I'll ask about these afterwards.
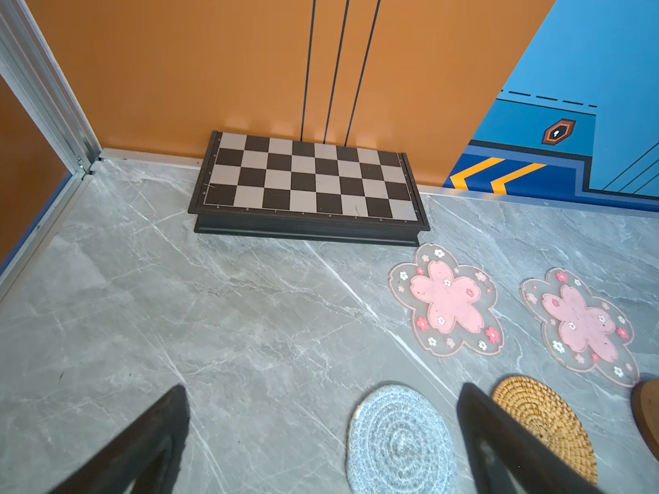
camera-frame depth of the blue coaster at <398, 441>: 0.270 m
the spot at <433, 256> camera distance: 0.407 m
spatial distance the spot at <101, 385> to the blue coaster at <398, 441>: 0.284 m
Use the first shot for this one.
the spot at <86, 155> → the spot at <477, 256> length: 0.616 m
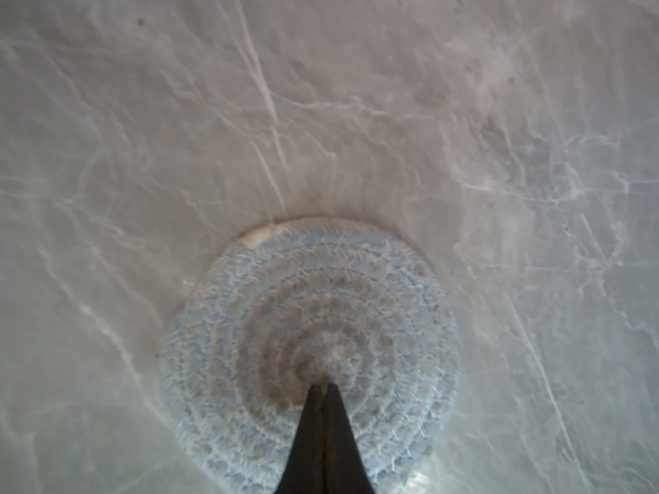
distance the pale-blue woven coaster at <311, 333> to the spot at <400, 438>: 0.055 m
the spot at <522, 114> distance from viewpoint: 0.104 m
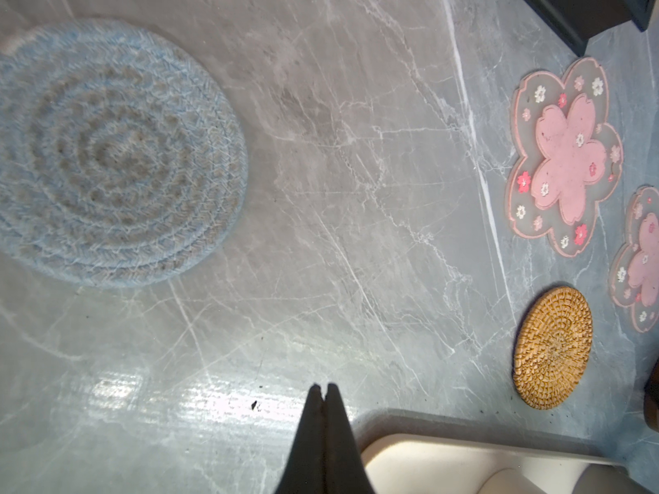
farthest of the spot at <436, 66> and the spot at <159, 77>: the spot at <436, 66>
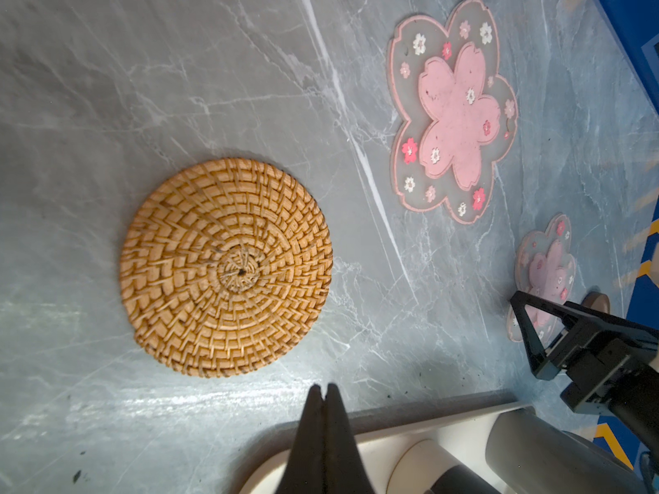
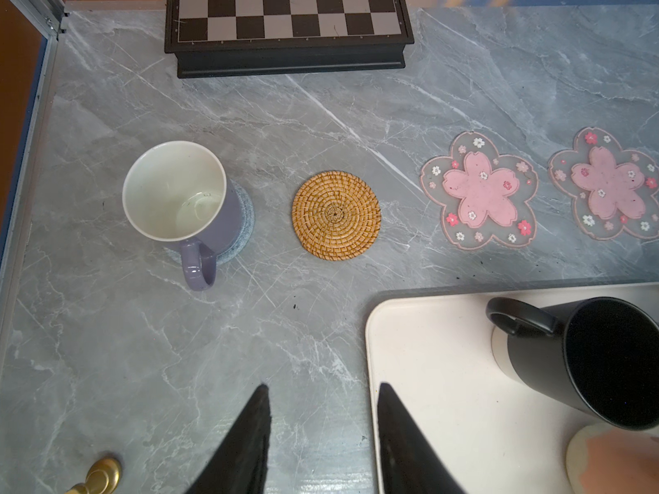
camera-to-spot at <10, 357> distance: 0.277 m
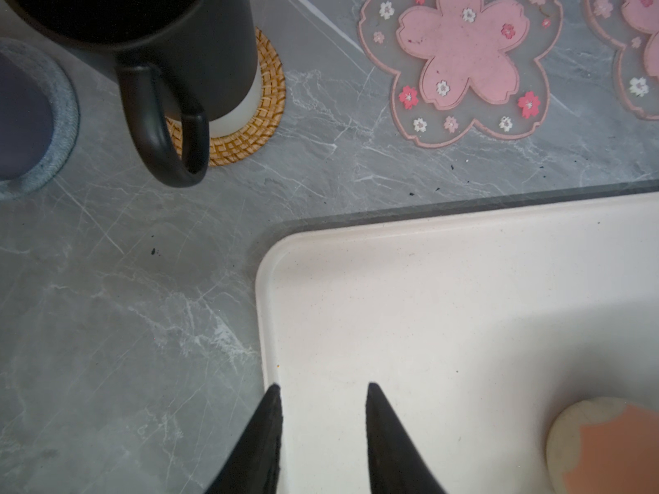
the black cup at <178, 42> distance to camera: 0.100 m
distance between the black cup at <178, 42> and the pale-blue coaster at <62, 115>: 0.161 m
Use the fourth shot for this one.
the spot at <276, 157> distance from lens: 0.148 m
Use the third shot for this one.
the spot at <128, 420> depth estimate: 0.137 m
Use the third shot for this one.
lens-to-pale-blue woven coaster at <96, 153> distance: 0.115 m
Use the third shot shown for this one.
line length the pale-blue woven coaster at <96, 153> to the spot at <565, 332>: 0.366 m
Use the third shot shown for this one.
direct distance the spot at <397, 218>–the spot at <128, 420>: 0.180 m
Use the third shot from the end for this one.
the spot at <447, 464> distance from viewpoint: 0.230 m
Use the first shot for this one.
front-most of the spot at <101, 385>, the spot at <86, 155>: the spot at <101, 385>
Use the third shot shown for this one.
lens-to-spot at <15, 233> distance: 0.108 m
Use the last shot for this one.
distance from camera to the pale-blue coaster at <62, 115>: 0.190 m
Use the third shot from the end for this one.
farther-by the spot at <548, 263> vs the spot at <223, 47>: 0.206 m
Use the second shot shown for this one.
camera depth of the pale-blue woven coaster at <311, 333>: 0.103 m
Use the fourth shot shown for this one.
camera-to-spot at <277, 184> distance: 0.146 m
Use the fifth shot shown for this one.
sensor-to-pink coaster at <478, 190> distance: 0.357 m
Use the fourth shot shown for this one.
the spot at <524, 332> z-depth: 0.277 m
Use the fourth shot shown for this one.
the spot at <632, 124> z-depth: 0.409 m
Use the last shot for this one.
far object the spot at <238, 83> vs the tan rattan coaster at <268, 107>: the tan rattan coaster at <268, 107>
